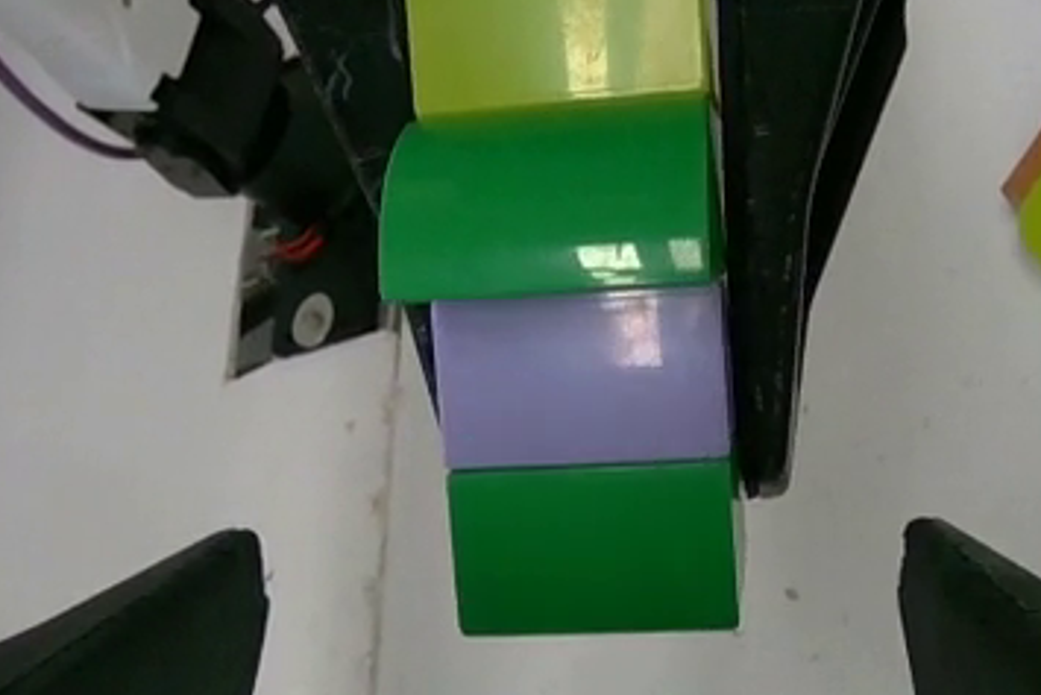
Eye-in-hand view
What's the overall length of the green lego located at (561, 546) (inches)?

I make the green lego located at (561, 546) about 1.3 in.

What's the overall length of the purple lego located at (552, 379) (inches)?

I make the purple lego located at (552, 379) about 1.2 in.

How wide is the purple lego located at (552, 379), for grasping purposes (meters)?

That'd be about 0.018 m.

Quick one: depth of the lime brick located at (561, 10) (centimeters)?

Around 12.0 cm.

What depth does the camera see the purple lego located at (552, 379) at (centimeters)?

12.6 cm from the camera.

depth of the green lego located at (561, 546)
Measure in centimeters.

13.1 cm from the camera.

